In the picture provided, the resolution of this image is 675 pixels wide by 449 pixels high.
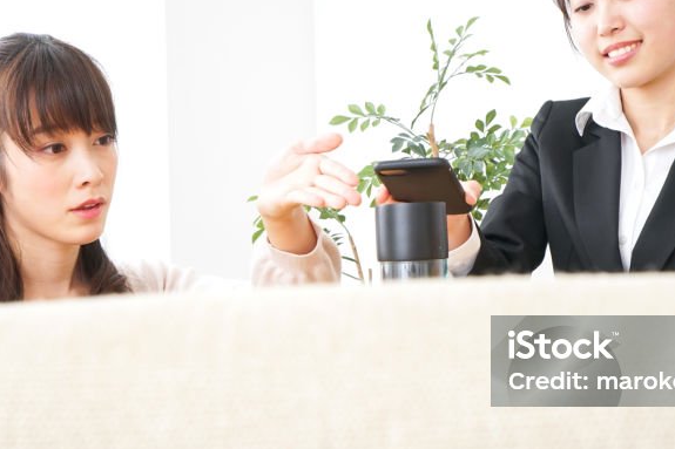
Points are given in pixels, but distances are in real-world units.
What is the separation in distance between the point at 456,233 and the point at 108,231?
274 cm

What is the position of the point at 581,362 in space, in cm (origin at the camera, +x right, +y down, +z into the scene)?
(7, 4, 30)

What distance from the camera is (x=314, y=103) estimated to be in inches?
182

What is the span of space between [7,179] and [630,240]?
994 mm

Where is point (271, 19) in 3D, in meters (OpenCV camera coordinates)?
(-0.29, -0.91, 4.44)

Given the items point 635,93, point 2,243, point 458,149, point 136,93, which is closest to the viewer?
point 2,243

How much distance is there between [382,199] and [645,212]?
0.72m

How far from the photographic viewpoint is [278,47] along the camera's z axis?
4.47m

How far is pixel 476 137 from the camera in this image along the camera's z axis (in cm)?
302

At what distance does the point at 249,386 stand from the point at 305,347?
2cm

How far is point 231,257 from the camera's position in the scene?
4.18 m

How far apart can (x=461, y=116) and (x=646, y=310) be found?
390cm

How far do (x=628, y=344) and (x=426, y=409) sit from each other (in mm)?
65

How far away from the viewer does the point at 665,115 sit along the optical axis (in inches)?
68.3

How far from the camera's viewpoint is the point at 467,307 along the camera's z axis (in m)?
0.31

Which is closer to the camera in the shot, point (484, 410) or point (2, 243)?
point (484, 410)

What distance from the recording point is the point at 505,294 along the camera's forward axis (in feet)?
1.00

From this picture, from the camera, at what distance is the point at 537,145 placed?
71.7 inches

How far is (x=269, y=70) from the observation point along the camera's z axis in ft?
14.5

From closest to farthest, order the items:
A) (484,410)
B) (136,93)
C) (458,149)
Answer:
(484,410), (458,149), (136,93)

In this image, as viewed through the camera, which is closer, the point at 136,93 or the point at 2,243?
the point at 2,243

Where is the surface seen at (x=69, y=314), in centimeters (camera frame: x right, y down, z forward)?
(-9, 3, 32)

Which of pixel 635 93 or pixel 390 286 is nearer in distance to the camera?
pixel 390 286
